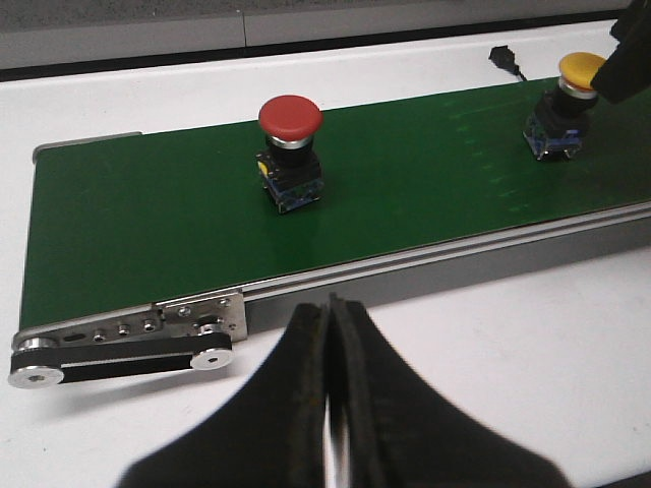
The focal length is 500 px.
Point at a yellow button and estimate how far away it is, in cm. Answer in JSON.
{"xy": [580, 66], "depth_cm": 33.2}
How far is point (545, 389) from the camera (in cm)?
36.4
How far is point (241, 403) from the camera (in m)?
0.071
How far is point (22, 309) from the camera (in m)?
0.298
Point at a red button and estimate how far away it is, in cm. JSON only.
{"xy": [290, 117], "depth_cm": 29.9}
